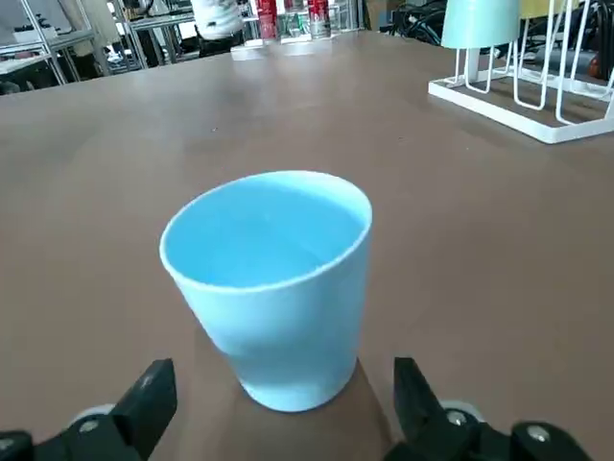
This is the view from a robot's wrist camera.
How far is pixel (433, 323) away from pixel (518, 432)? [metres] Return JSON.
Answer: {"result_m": 0.101}
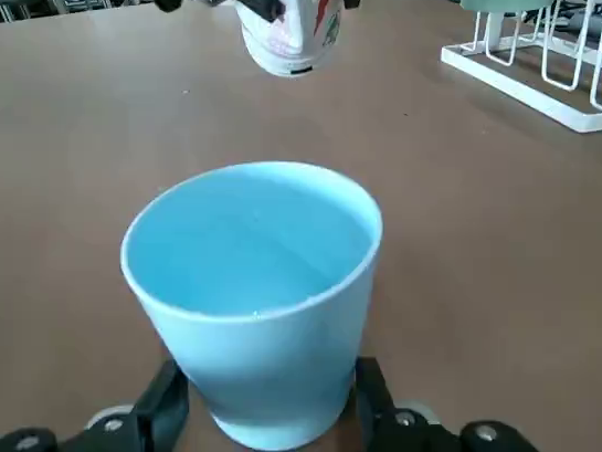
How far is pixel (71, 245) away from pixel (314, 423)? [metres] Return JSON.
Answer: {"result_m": 0.199}
